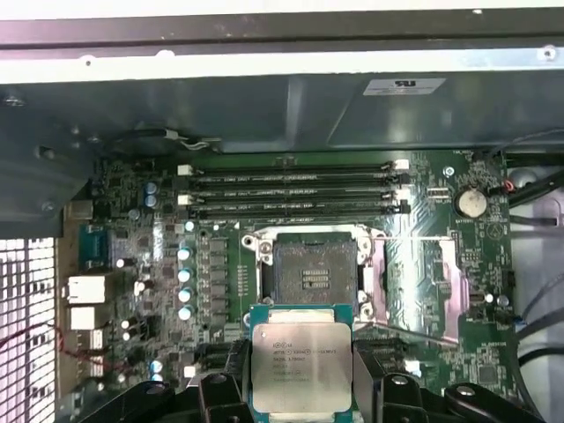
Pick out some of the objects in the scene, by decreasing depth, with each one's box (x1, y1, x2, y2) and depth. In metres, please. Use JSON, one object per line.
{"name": "black cable", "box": [521, 273, 564, 321], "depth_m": 0.268}
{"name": "black cable", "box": [505, 152, 564, 168], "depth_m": 0.268}
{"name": "black cable", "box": [509, 215, 558, 226], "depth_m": 0.266}
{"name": "black cable", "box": [508, 170, 564, 208], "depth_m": 0.261}
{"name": "black cable", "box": [518, 345, 564, 367], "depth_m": 0.253}
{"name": "green computer motherboard", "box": [81, 151, 516, 397], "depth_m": 0.252}
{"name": "black RAM slot", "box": [191, 200, 382, 212], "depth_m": 0.251}
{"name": "metal CPU socket", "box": [273, 241, 358, 304], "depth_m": 0.248}
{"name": "black cable", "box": [504, 329, 542, 419], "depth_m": 0.235}
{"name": "black cable", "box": [486, 128, 564, 161], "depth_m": 0.231}
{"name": "black cable", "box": [103, 128, 219, 152], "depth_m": 0.228}
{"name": "red wire", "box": [0, 323, 128, 370], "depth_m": 0.213}
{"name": "black cable", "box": [516, 308, 564, 340], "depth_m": 0.205}

